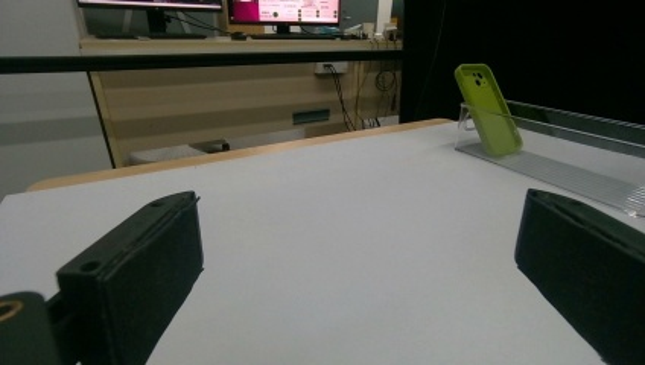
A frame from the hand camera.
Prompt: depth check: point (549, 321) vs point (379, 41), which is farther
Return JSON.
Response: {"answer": "point (379, 41)"}

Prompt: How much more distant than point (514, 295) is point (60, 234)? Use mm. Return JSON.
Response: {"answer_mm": 61}

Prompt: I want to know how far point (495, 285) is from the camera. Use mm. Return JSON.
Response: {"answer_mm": 247}

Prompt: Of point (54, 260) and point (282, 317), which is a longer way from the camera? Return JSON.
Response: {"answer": "point (54, 260)"}

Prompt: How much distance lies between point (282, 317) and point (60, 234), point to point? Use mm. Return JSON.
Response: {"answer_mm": 231}

